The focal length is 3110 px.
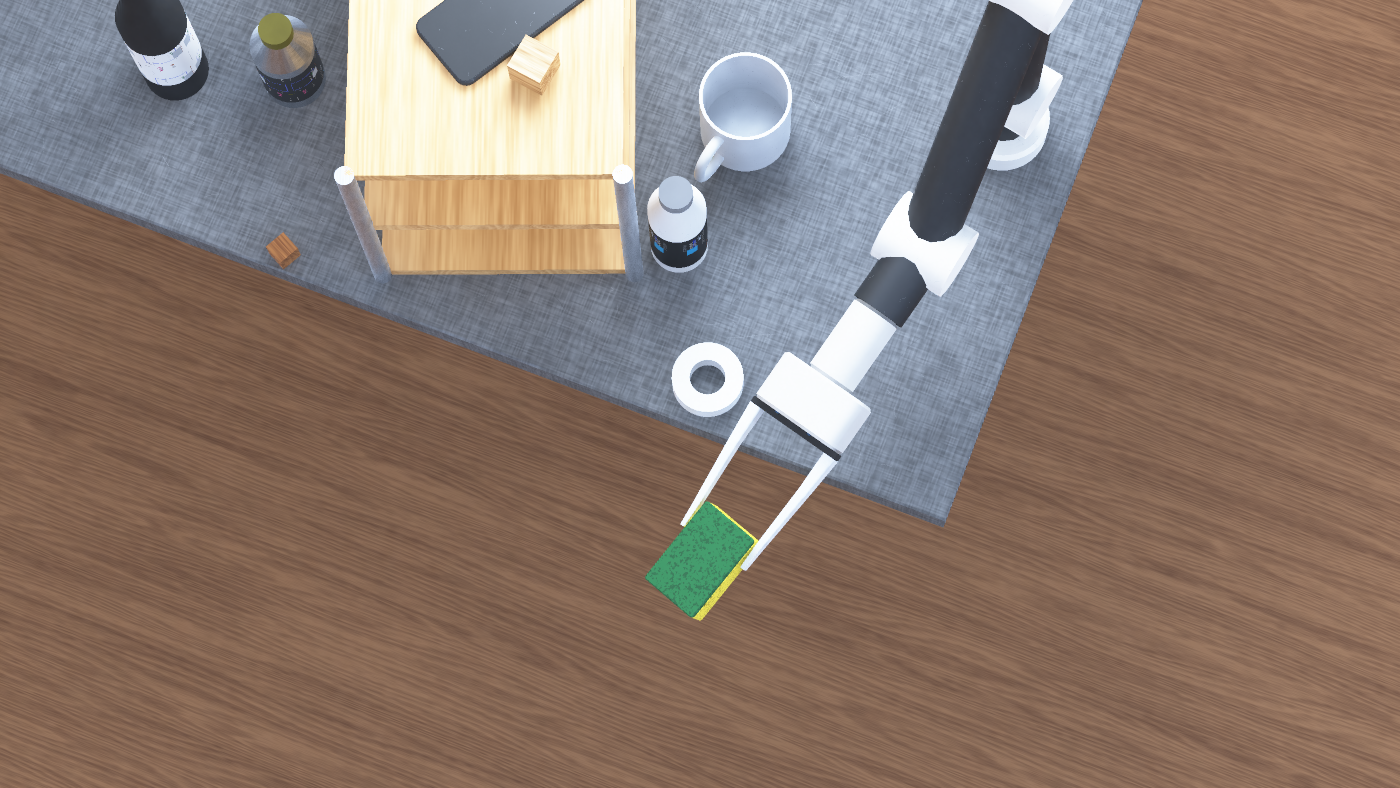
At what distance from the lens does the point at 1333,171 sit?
3631 mm

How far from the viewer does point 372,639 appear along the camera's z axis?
3508 millimetres

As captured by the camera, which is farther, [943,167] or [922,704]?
[922,704]

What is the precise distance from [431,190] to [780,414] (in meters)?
0.359

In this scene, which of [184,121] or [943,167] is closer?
[943,167]

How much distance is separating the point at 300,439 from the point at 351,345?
125 mm

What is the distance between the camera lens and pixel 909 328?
9.185 ft

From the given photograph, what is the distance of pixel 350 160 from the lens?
8.364ft

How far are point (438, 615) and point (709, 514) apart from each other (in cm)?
93.4

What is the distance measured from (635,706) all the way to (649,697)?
0.019 m

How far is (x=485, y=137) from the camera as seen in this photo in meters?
2.553

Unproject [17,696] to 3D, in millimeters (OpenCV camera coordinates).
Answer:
(-768, 341, 3497)

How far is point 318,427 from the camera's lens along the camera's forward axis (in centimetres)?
357.1

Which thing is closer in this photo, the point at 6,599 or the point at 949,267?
the point at 949,267

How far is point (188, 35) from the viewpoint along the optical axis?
109.05 inches

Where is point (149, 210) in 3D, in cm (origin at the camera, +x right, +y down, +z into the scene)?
(-50.3, -16.8, 283.8)

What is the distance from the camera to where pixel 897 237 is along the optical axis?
8.600ft
